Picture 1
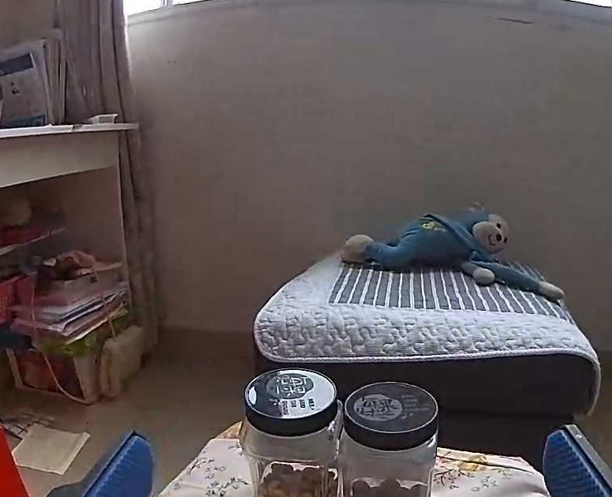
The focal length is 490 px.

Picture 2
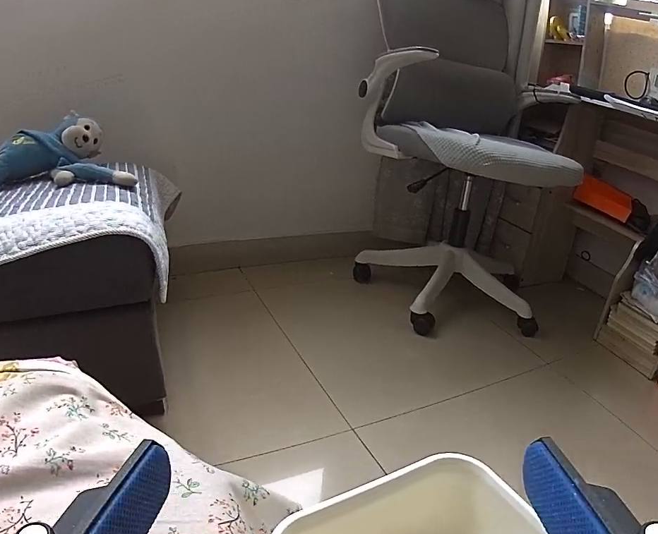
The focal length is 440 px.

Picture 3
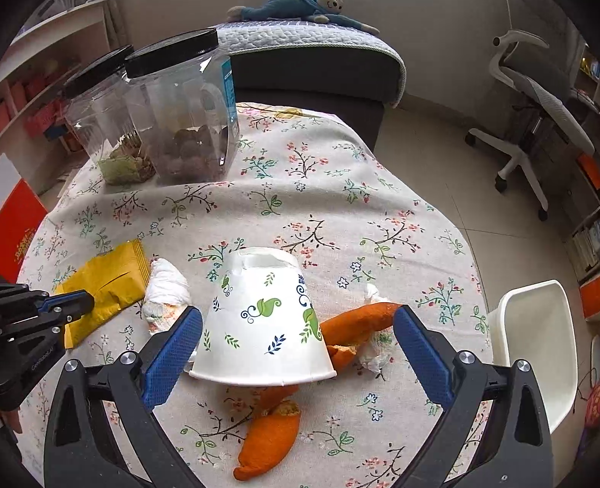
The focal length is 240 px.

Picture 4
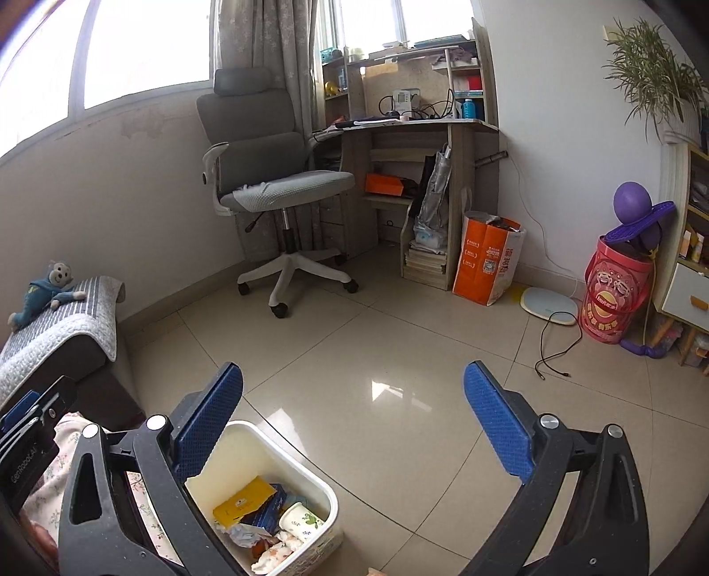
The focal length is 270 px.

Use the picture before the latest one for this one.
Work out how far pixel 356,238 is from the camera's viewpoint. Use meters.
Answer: 0.2 metres
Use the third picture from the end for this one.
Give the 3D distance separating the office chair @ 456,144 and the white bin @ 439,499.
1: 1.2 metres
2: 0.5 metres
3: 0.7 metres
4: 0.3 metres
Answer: 3: 0.7 metres
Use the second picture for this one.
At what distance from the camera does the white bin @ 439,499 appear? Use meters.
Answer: 0.4 metres
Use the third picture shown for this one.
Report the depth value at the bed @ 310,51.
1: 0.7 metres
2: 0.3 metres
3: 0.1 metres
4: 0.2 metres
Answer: 2: 0.3 metres
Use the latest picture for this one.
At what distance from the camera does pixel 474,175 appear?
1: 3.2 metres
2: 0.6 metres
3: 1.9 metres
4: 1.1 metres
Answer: 4: 1.1 metres
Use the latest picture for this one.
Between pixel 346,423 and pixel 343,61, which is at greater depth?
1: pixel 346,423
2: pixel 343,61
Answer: 2: pixel 343,61
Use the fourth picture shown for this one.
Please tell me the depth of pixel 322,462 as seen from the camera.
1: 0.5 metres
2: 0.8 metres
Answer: 1: 0.5 metres
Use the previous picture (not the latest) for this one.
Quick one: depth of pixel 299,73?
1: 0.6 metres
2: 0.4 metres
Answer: 2: 0.4 metres
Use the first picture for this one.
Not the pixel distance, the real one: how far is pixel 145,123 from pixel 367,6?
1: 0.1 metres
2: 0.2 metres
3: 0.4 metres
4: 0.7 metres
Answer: 4: 0.7 metres
